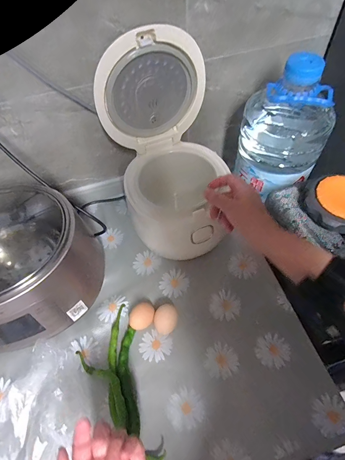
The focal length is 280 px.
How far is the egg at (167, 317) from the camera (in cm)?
52.2
